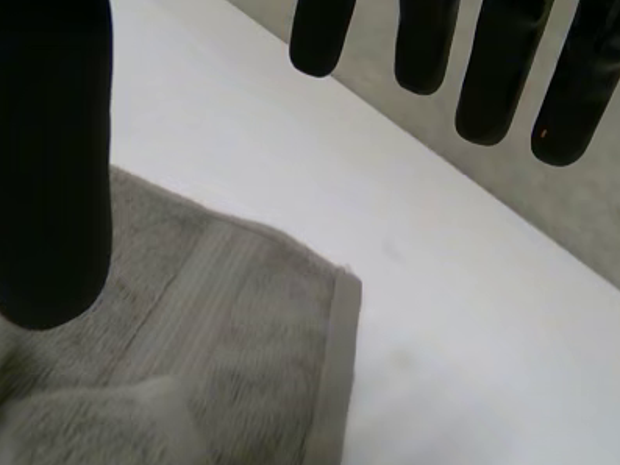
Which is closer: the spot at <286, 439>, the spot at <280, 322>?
The spot at <286, 439>.
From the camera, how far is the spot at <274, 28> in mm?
Approximately 839mm.
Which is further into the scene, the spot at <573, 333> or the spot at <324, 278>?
The spot at <573, 333>.
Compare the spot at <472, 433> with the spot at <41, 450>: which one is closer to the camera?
The spot at <41, 450>.
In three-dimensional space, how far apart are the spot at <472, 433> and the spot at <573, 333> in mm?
Approximately 197mm.
